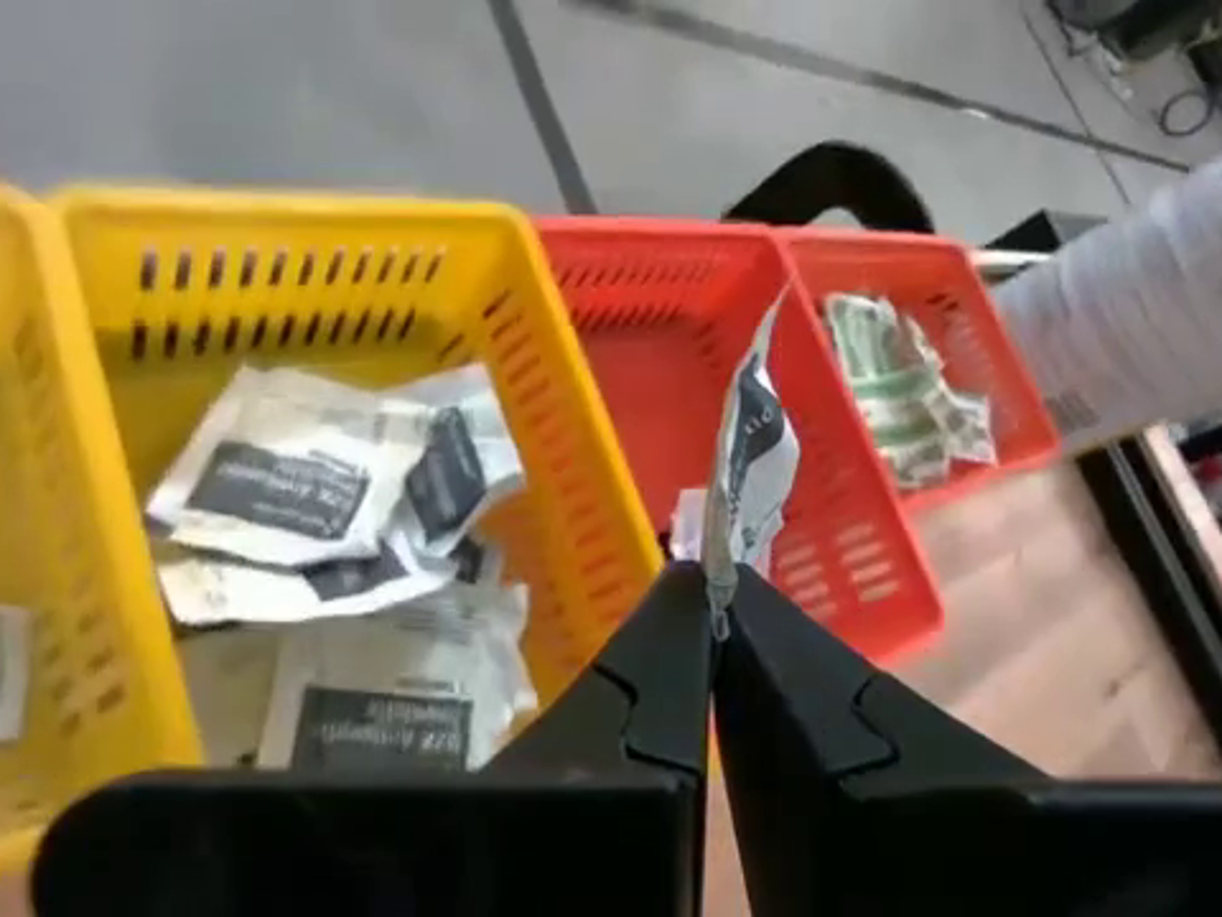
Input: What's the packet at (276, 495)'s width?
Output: about 49mm
